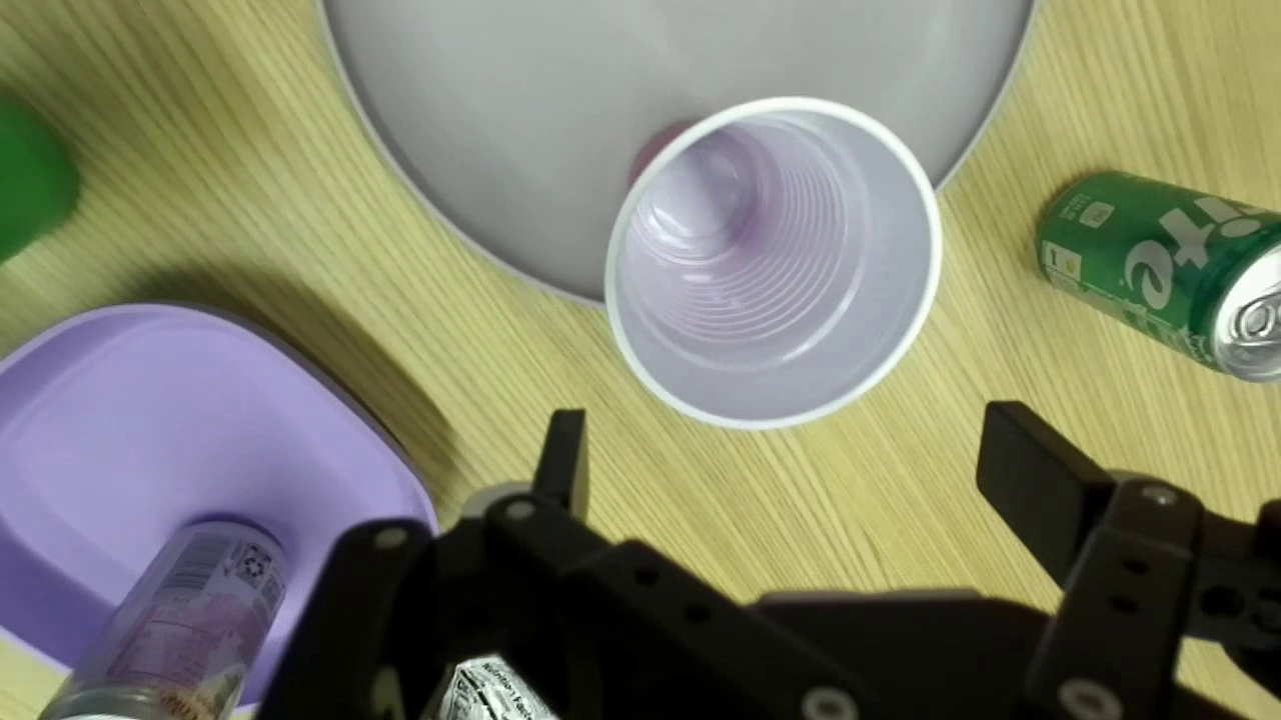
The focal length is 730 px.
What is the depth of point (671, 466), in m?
0.36
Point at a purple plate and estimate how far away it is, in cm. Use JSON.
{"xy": [175, 426], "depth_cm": 31.5}
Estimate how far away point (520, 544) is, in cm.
10.3
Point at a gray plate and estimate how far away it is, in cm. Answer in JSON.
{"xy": [517, 93], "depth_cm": 28.0}
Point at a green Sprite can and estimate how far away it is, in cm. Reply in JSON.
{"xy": [1154, 248], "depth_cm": 26.8}
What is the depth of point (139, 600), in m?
0.28
